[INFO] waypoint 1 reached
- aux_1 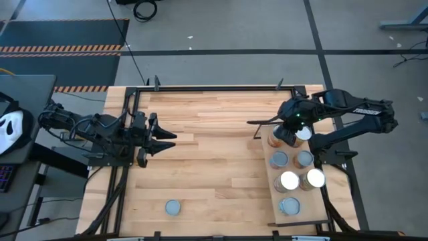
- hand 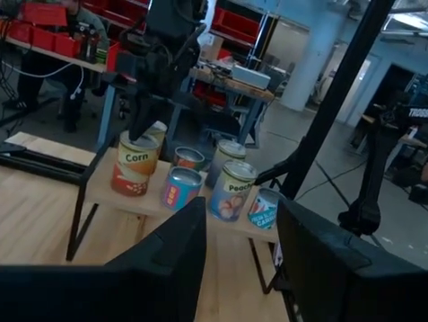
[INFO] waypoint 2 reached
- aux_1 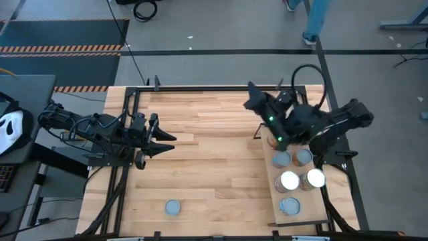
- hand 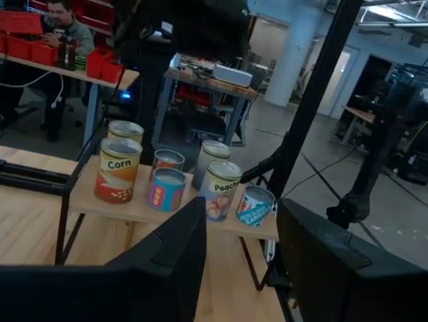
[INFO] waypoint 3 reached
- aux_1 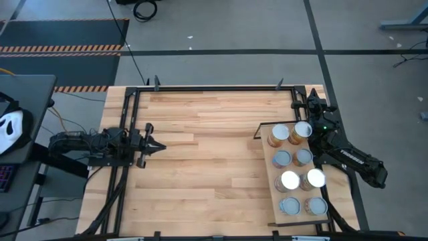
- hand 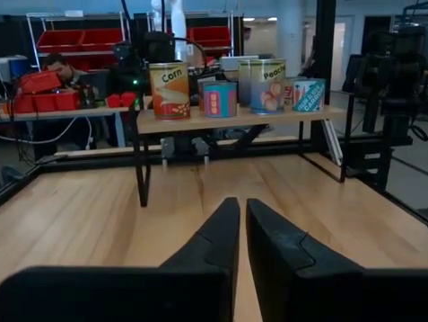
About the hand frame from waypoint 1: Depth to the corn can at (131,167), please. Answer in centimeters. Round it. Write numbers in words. Fifty centimetres
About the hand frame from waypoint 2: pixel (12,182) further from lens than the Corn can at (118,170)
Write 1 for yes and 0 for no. 1
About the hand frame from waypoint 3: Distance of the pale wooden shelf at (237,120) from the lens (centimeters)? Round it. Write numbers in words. Fifty-two centimetres
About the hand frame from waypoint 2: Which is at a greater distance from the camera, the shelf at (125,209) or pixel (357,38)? Pixel (357,38)
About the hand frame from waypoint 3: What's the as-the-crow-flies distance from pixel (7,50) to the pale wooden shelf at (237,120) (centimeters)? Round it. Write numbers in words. Four hundred sixty-five centimetres
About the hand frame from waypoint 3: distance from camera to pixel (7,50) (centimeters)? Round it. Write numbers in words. Three hundred ninety-five centimetres
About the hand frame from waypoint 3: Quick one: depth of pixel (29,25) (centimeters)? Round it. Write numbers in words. Three hundred eighty-nine centimetres
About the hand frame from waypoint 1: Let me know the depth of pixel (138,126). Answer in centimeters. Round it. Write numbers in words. Forty-nine centimetres
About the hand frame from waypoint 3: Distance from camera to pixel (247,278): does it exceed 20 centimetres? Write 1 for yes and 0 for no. 1
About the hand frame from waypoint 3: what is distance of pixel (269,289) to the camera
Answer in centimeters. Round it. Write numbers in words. Eight centimetres
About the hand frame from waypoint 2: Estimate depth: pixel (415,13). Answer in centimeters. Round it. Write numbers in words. Four hundred forty centimetres
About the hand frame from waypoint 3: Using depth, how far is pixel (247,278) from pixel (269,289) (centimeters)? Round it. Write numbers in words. Thirty centimetres
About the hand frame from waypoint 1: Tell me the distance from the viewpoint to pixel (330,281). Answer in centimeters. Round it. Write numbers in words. Seven centimetres
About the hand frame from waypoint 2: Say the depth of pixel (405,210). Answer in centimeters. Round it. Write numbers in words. Three hundred seventy-seven centimetres
